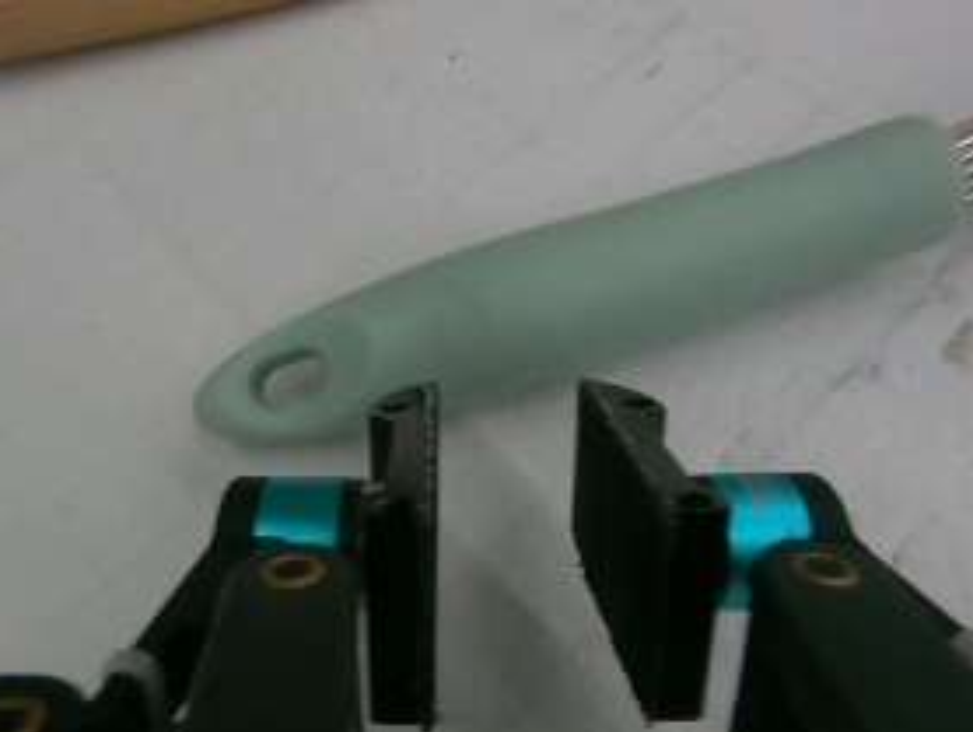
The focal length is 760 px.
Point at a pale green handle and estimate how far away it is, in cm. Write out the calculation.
Position in the image: (516, 309)
Edge pixels: (198, 408), (959, 180)
Span in the image = √((959 − 198)² + (408 − 180)²) = 794 px
Physical span ≈ 12.9 cm
Distance = focal length × physical span ÷ span in the image = 760 × 12.9 ÷ 794 = 12.3 cm
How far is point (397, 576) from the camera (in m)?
0.07
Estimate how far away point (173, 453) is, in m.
0.13
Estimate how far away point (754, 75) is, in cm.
15.7
